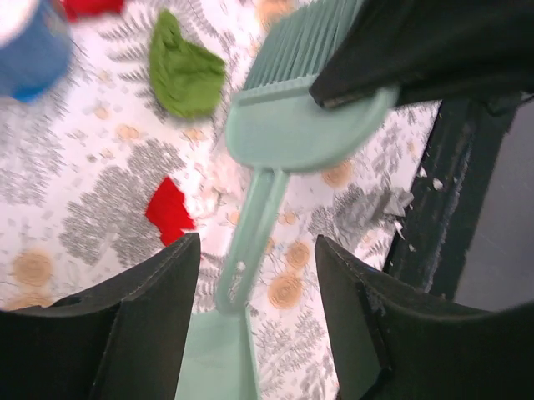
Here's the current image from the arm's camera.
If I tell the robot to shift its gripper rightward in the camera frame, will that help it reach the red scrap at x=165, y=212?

no

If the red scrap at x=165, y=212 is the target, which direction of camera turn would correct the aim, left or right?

left

